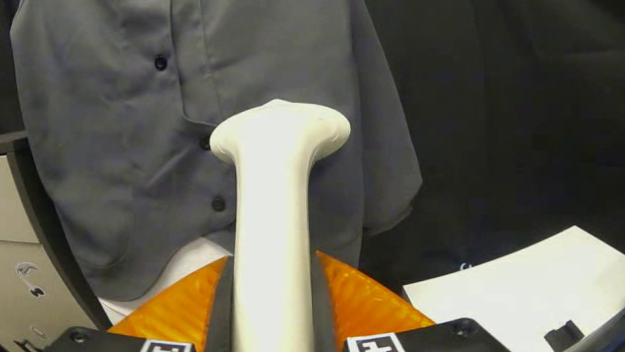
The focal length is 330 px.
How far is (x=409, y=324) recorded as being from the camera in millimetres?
92

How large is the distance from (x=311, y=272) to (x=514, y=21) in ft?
3.87

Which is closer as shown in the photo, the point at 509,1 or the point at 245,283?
the point at 245,283

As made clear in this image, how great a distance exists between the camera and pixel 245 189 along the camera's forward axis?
0.484 ft

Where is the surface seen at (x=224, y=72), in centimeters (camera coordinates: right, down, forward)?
(-8.9, -12.0, 30.7)

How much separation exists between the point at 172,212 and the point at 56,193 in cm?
15.8

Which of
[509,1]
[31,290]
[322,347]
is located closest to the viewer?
[322,347]

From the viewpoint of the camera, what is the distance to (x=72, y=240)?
345mm

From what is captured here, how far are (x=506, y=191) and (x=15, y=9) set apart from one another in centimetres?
206.5

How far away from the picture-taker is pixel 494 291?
2.946 ft

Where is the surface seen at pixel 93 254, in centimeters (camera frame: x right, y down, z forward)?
(-27.6, 13.3, 34.7)

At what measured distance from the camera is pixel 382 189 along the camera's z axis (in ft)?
1.34

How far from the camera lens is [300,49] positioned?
30.2 centimetres

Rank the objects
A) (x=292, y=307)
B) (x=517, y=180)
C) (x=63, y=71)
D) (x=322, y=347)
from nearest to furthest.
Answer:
1. (x=322, y=347)
2. (x=292, y=307)
3. (x=63, y=71)
4. (x=517, y=180)

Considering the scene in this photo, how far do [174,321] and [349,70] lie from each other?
0.28m

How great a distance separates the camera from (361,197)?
0.36 metres

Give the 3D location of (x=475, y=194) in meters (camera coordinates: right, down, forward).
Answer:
(0.608, 0.103, 1.111)

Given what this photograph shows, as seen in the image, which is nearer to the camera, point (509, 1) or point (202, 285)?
point (202, 285)

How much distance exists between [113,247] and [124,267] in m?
0.04

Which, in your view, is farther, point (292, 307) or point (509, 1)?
point (509, 1)

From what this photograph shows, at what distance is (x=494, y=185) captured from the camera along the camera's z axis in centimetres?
109.8

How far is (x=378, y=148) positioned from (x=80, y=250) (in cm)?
41.6

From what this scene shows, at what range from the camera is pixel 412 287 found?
1022mm
